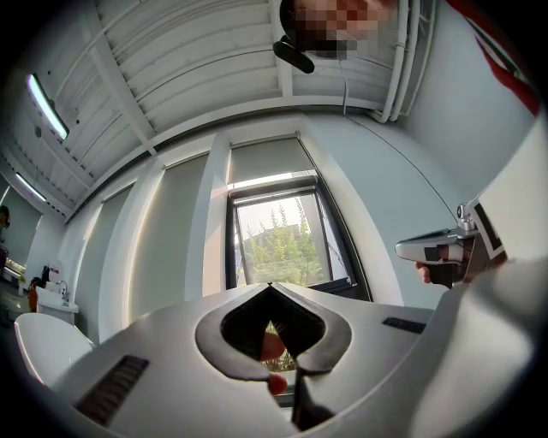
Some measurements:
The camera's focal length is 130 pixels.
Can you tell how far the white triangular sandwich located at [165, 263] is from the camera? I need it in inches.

I'd need a view that shows the white triangular sandwich, and this one doesn't.

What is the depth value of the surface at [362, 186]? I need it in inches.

23 in

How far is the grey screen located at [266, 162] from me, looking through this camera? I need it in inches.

42 in

